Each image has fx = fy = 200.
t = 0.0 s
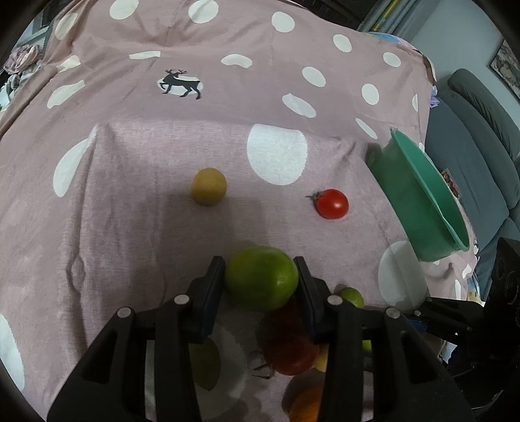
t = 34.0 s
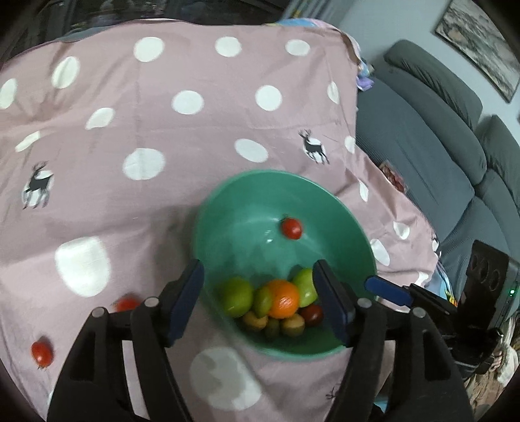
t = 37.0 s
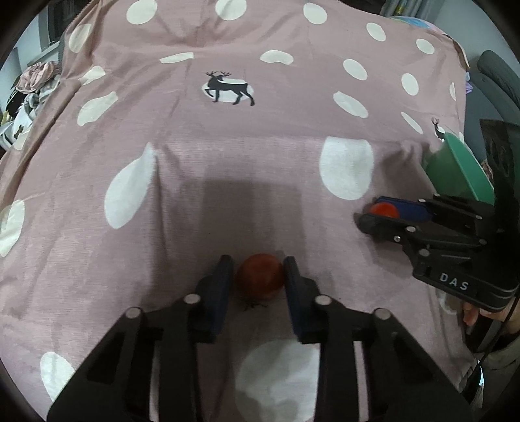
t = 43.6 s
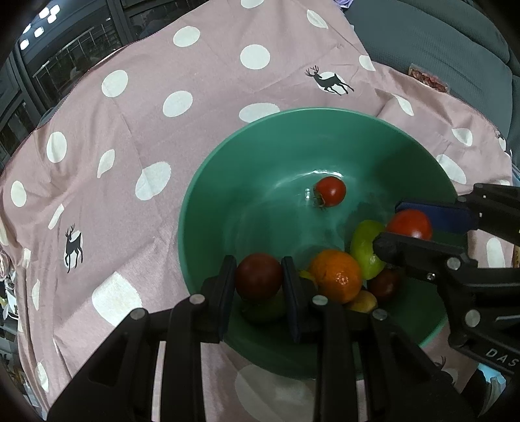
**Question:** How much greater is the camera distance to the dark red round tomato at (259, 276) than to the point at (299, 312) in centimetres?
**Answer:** roughly 3.0 centimetres

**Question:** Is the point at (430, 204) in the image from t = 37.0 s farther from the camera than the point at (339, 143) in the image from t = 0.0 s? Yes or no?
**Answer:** no

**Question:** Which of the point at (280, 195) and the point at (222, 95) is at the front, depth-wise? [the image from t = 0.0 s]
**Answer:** the point at (280, 195)

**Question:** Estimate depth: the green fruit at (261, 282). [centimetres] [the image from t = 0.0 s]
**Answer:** roughly 8.5 centimetres

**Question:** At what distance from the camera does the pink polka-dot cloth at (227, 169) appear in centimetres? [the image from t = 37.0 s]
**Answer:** roughly 14.0 centimetres

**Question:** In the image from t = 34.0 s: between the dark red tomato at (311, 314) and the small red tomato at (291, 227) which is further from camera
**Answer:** the small red tomato

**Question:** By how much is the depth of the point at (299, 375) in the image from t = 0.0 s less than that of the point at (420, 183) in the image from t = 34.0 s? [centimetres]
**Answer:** 40.7 centimetres

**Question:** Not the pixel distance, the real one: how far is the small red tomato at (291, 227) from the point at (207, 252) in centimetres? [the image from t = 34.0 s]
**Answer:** roughly 11.5 centimetres

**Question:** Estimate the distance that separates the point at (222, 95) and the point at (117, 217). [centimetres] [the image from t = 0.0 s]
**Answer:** roughly 21.7 centimetres

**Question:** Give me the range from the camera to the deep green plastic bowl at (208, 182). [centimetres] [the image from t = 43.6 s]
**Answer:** roughly 14.8 centimetres

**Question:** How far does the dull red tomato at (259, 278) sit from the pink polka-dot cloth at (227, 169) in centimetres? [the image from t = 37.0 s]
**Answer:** roughly 7.9 centimetres

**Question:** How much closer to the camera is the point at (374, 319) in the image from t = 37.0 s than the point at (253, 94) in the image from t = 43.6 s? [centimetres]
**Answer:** 28.1 centimetres

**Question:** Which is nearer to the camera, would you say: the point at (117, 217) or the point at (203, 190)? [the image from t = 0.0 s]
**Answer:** the point at (117, 217)

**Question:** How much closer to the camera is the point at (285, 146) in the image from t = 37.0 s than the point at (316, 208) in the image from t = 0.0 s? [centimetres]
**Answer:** 3.6 centimetres

